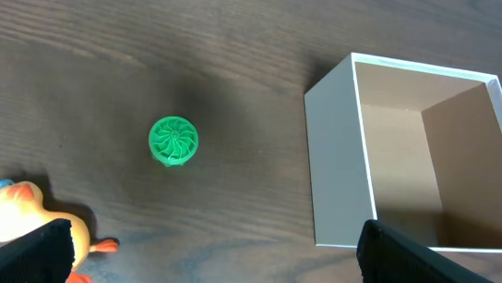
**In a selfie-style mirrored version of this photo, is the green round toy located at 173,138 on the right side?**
yes

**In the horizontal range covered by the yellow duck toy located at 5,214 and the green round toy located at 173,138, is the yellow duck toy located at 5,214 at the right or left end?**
left

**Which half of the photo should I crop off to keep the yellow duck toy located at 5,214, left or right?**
right

